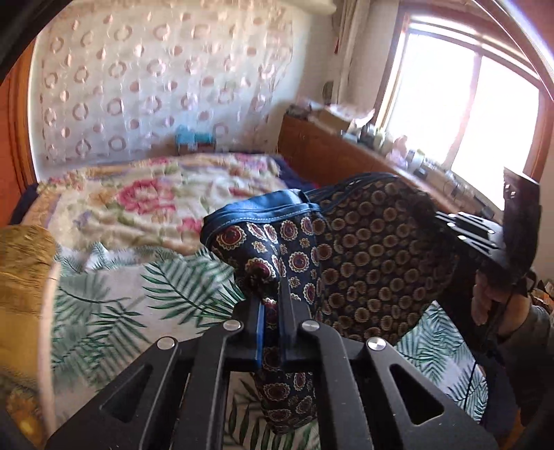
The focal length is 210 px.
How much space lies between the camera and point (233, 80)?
143.8cm

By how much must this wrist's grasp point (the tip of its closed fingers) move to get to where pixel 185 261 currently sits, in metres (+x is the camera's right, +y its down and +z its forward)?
(-0.110, 0.001, 0.128)

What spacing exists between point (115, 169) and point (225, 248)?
1.11m

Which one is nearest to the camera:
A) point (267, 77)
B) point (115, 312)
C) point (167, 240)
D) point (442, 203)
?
point (115, 312)

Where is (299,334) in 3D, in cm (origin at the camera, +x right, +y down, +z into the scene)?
(1.1, 3.9, 7.5)

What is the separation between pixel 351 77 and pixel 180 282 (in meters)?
2.17

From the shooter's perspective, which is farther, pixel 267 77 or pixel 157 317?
pixel 267 77

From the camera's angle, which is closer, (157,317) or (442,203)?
(157,317)

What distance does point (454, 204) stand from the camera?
103.8 cm

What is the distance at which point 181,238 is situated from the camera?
2.040 feet

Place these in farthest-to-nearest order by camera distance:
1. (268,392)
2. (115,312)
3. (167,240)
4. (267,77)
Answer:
1. (267,77)
2. (167,240)
3. (115,312)
4. (268,392)

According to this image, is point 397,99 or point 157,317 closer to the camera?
point 157,317

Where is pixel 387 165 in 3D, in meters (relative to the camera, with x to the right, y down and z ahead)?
(0.756, -0.437, 1.192)

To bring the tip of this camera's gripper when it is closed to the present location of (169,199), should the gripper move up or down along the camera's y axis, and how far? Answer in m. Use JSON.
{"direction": "up", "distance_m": 0.168}

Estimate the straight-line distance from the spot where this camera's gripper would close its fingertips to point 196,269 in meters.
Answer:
0.15

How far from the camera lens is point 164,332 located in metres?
0.18

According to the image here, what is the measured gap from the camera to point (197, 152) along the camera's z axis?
1497 mm

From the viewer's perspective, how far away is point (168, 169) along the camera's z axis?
3.093 ft

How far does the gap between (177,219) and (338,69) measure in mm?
1958

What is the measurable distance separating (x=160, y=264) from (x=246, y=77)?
5.996ft

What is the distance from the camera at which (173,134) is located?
5.025 ft

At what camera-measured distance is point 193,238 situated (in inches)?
25.01

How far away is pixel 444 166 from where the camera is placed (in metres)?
1.17

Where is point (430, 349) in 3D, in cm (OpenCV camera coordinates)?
(23.0, 16.7, 21.1)

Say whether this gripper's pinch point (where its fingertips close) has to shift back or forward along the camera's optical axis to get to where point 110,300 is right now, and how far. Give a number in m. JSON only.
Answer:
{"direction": "forward", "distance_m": 0.054}

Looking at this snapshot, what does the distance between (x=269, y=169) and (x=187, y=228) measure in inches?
27.23

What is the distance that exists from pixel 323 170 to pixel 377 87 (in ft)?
3.11
